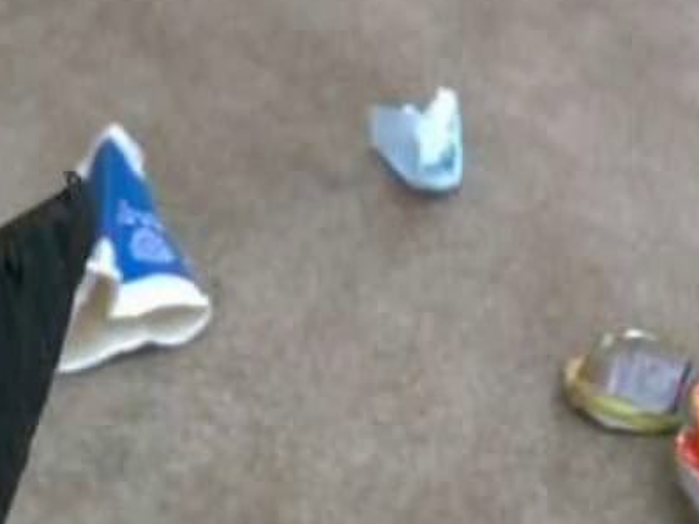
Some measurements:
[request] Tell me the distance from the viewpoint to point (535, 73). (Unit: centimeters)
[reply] About 85.7 cm.
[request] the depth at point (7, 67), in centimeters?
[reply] About 68.5 cm.
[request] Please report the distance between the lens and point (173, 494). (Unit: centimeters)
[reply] About 46.3 cm.
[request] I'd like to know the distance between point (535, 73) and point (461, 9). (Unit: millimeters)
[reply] About 114 mm.
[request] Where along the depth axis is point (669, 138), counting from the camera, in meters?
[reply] About 0.823 m.
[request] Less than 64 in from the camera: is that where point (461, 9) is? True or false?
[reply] True.
